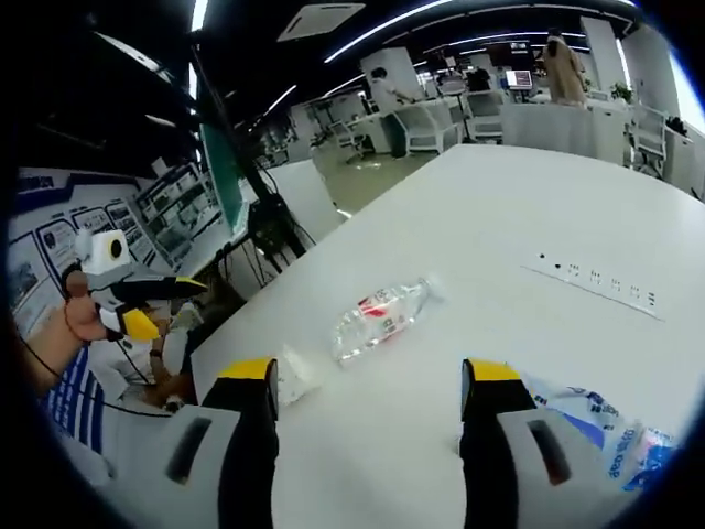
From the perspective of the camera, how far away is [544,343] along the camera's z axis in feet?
0.666

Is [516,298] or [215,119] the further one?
[215,119]

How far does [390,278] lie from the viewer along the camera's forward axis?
0.397 m

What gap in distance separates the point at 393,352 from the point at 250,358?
26.3 centimetres

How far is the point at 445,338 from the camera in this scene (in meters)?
0.272

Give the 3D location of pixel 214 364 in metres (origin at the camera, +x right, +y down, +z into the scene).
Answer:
(-0.313, 0.223, 0.370)

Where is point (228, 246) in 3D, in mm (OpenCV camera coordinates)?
(-288, -23, 431)

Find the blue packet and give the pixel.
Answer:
(584, 408)

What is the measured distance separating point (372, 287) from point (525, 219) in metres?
0.328

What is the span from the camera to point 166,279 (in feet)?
0.741

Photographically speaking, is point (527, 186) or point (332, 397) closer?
point (332, 397)

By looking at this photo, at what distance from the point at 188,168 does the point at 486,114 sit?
4.828m

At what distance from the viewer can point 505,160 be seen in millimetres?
602

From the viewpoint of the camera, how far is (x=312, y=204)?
1.969m

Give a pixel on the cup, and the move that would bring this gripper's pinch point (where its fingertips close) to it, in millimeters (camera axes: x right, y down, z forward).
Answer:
(295, 373), offset (-94, 82, 115)

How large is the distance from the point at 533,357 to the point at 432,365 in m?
0.127

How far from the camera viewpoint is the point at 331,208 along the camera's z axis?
209.3 centimetres

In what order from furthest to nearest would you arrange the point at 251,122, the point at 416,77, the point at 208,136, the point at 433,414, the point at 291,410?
1. the point at 251,122
2. the point at 416,77
3. the point at 208,136
4. the point at 291,410
5. the point at 433,414

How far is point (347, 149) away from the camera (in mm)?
4411

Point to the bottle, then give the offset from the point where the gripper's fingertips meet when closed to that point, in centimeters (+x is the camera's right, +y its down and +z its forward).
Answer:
[380,314], offset (0.8, 1.4, 14.9)
